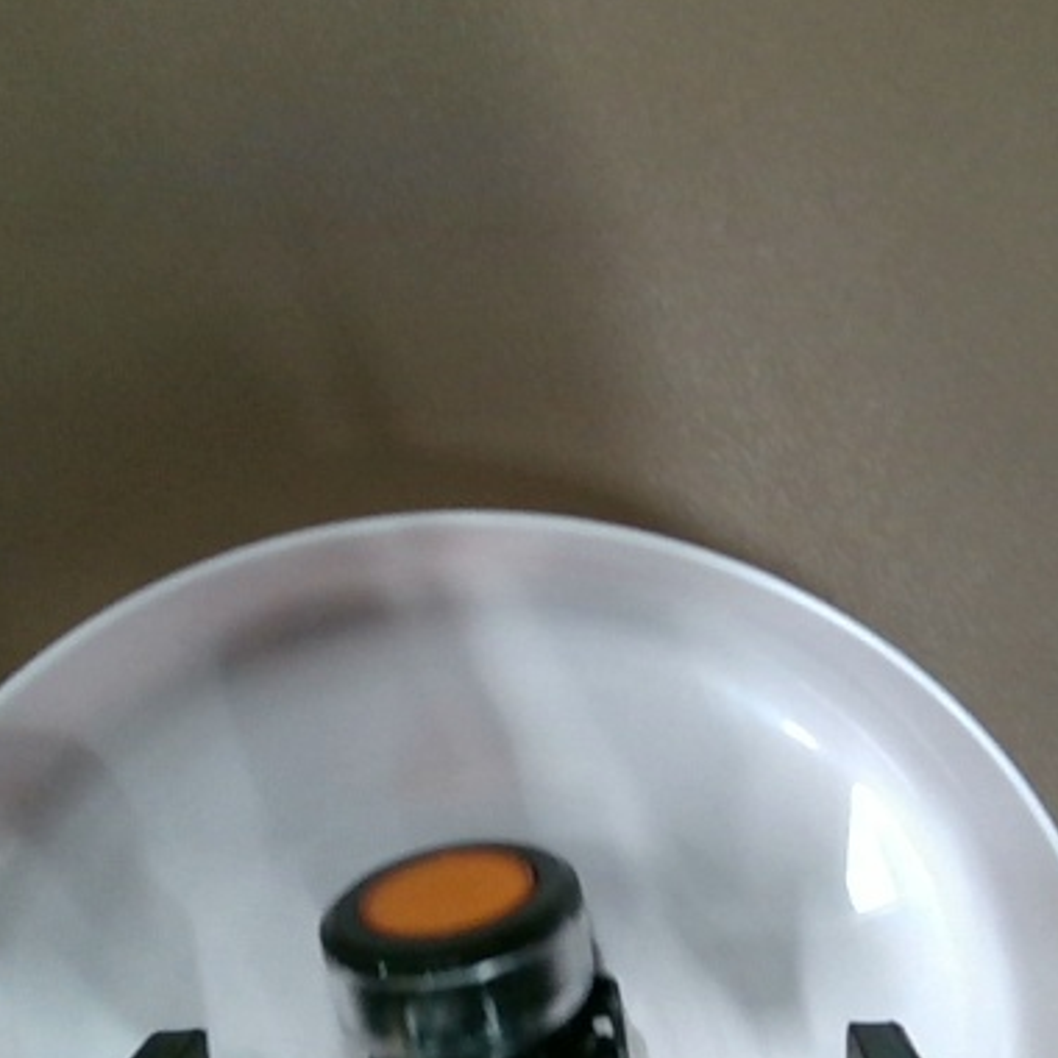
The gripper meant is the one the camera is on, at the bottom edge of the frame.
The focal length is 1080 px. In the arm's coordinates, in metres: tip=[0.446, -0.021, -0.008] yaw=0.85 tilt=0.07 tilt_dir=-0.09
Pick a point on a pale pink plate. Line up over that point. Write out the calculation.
Pale pink plate: pixel (875, 730)
Going straight down, the gripper lands at: (528, 1045)
Error right in the image ≈ 0.049 m
Error up in the image ≈ 0.050 m
Image right, in the arm's axes = (cos(yaw), sin(yaw)) = (cos(0.85), sin(0.85)) = (0.660, 0.751)
Image up, in the arm's axes = (-sin(yaw), cos(yaw)) = (-0.751, 0.660)
Move = error right × image right + error up × image up = 0.049 × (0.660, 0.751) + 0.050 × (-0.751, 0.660) = (-0.005, 0.070) m
Target = tip + move = (0.446, -0.021) + (-0.005, 0.070) = (0.441, 0.049) m
Length of the move = √((-0.005)² + 0.070²) = 0.070 m
Lined up already (within 0.02 m)? 0.070 ≥ 0.02, so no
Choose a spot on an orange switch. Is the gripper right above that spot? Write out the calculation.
Orange switch: pixel (471, 1025)
Going straight down, the gripper lands at: (528, 1045)
Error right in the image ≈ -0.006 m
Error up in the image ≈ 0.022 m
Image right, in the arm's axes = (cos(yaw), sin(yaw)) = (cos(0.85), sin(0.85)) = (0.660, 0.751)
Image up, in the arm's axes = (-sin(yaw), cos(yaw)) = (-0.751, 0.660)
Move = error right × image right + error up × image up = -0.006 × (0.660, 0.751) + 0.022 × (-0.751, 0.660) = (-0.020, 0.010) m
Target = tip + move = (0.446, -0.021) + (-0.020, 0.010) = (0.426, -0.011) m
Length of the move = √((-0.020)² + 0.010²) = 0.022 m
Lined up (within 0.02 m)? 0.022 ≥ 0.02, so no
